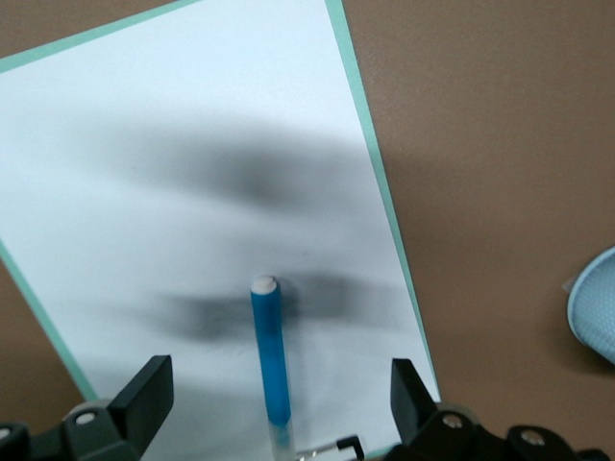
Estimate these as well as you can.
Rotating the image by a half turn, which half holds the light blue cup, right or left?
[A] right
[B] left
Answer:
B
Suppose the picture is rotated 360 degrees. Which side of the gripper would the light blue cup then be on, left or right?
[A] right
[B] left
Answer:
A
